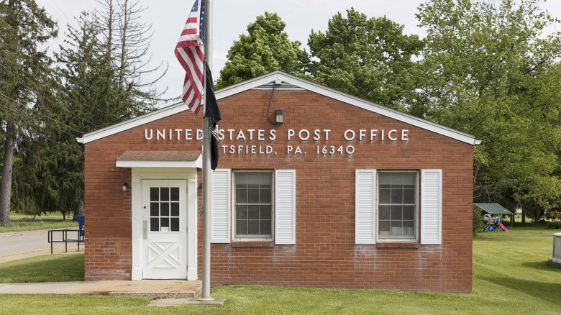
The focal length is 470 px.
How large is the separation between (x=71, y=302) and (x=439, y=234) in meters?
7.40

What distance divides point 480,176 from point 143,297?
27295 mm

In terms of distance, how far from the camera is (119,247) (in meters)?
10.1

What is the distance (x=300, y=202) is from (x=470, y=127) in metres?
20.0

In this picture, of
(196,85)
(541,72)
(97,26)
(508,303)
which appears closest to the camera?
(196,85)

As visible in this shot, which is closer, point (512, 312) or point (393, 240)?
point (512, 312)

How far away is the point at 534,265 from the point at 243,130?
1297 centimetres

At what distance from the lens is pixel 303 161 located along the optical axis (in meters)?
10.4

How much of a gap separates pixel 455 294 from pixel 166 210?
6414 mm

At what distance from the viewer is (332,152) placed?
10.4 meters

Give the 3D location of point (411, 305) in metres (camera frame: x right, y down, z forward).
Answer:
(2.40, 2.70, 8.64)

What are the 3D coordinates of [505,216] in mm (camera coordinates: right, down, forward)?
(26837, 7085, 56375)

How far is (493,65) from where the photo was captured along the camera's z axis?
2845cm

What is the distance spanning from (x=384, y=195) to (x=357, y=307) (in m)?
2.99

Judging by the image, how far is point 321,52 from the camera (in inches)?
1375

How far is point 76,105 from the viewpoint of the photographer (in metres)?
38.7

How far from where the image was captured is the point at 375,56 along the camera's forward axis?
35.0 meters

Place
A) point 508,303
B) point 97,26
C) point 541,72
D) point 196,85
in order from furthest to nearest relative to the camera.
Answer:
point 97,26
point 541,72
point 508,303
point 196,85

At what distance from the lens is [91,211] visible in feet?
33.1

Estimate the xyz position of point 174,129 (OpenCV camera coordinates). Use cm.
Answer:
(-232, -62, 1034)

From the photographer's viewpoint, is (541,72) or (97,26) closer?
(541,72)

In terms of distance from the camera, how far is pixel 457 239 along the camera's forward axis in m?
10.3

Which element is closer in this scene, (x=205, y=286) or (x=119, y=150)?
(x=205, y=286)
